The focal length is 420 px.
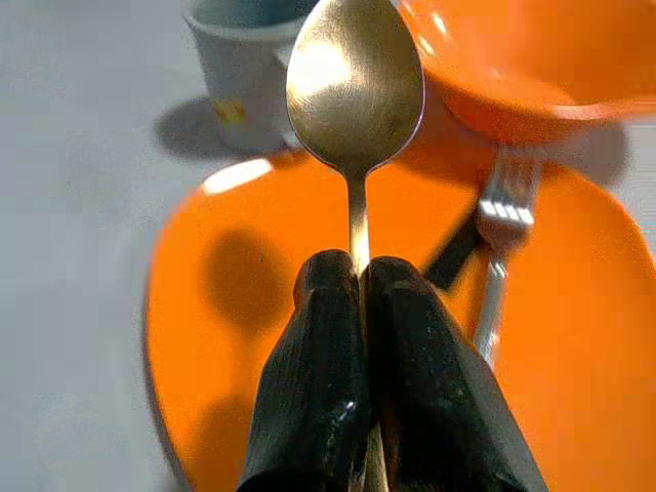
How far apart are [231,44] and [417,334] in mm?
175

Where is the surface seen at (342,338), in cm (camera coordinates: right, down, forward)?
(0.2, 1.5, 6.4)

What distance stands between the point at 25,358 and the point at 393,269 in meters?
0.17

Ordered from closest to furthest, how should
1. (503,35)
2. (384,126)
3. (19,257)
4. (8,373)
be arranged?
(384,126), (8,373), (19,257), (503,35)

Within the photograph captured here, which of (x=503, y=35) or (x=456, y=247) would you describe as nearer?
(x=456, y=247)

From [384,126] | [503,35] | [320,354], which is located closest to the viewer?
[320,354]

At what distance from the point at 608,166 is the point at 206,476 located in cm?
25.2

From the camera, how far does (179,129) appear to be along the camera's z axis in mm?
271

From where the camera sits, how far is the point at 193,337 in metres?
0.17

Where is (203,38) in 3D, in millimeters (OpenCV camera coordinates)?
(-59, -95, 194)

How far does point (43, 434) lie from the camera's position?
0.487ft

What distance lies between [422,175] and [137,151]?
6.86 inches

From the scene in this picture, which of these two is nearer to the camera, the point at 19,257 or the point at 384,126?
the point at 384,126

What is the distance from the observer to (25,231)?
0.21 metres

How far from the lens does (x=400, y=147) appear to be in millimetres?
124

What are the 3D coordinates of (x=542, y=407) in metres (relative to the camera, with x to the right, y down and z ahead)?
(0.077, 0.061, 0.150)

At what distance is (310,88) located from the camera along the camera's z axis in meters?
0.12

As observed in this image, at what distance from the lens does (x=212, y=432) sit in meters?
0.15

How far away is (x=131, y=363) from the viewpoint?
0.16 metres

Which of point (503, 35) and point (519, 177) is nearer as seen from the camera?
point (519, 177)

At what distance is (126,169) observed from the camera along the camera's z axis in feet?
0.80

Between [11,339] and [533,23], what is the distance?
35.7 centimetres

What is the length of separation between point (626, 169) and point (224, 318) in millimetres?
230
